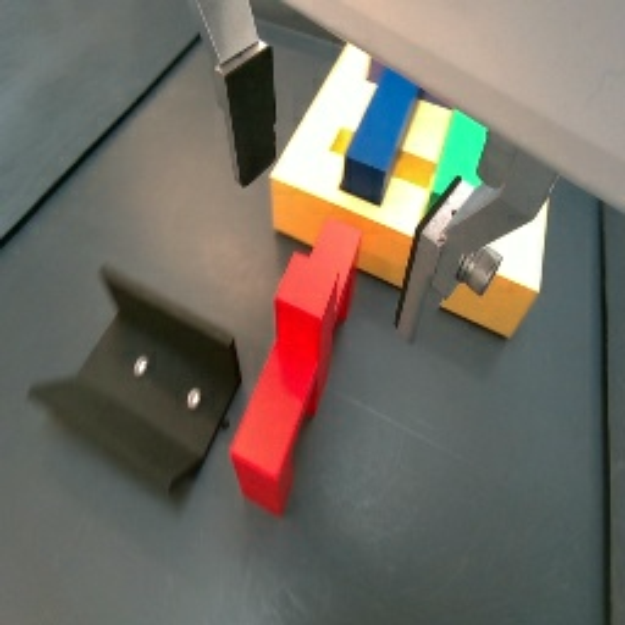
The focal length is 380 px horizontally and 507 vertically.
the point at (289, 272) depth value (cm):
23
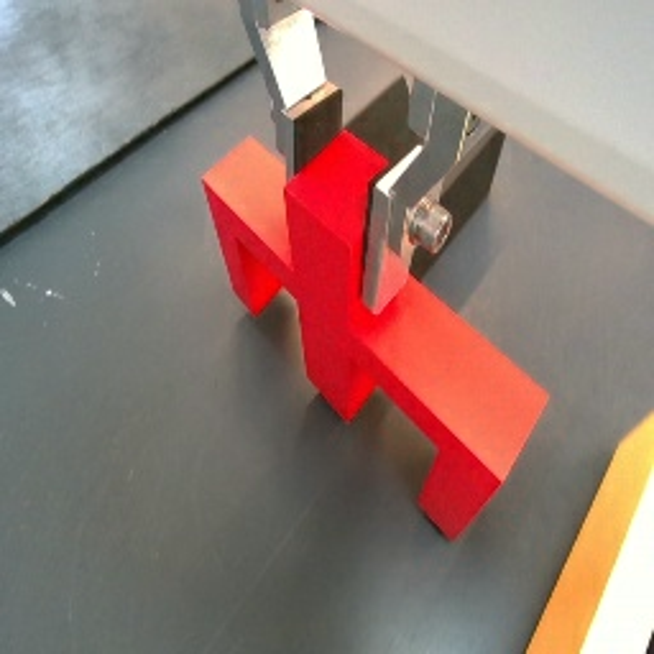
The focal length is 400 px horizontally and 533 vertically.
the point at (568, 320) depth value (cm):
24
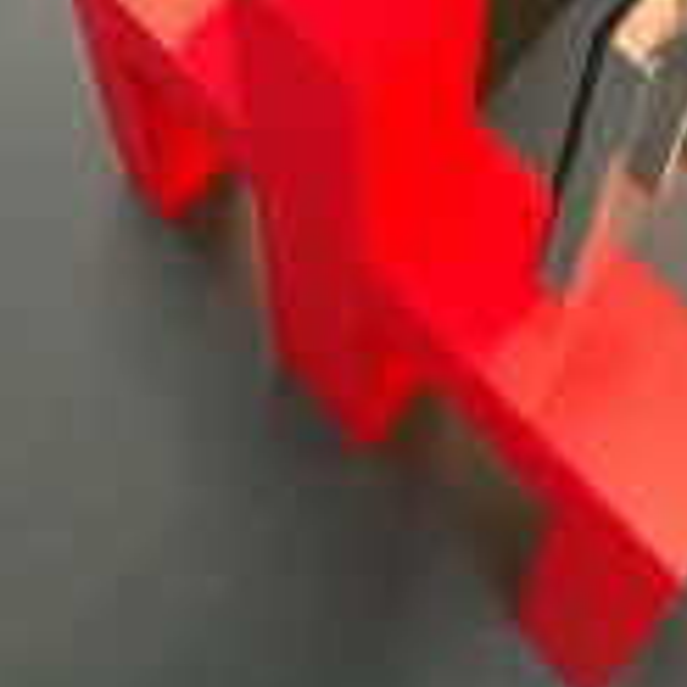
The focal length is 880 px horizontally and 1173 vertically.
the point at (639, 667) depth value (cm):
19
